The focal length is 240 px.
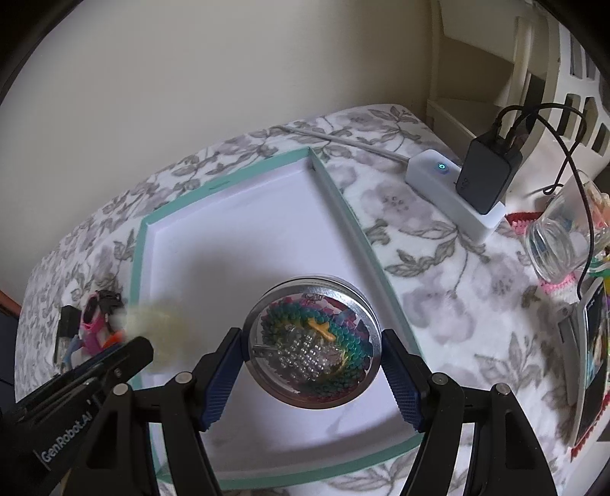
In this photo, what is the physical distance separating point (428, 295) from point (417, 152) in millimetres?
200

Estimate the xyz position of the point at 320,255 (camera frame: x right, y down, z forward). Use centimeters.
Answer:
(1.0, -1.2, 20.3)

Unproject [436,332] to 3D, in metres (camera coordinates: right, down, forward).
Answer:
(0.098, 0.049, 0.158)

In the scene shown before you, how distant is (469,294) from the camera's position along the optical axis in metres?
0.166

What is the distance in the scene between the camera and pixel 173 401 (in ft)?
0.193

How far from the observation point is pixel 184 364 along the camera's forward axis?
173 mm

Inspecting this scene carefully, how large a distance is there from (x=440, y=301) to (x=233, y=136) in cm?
40.3

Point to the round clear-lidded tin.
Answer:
(312, 345)

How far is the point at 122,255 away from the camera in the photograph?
0.843 feet

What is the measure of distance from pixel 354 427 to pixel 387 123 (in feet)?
1.269

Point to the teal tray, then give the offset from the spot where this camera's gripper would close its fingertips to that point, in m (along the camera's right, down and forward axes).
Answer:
(345, 208), offset (0.030, -0.089, 0.068)

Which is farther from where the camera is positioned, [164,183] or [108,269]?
[164,183]

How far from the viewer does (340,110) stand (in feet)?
1.165

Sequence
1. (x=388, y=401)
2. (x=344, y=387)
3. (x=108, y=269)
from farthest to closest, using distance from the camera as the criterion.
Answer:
(x=108, y=269), (x=388, y=401), (x=344, y=387)

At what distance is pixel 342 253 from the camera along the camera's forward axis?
0.201 meters

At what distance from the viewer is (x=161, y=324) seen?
7.65 inches

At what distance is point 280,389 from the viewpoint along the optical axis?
105 millimetres

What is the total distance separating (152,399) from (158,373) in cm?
14.8

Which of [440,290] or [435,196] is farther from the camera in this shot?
[435,196]
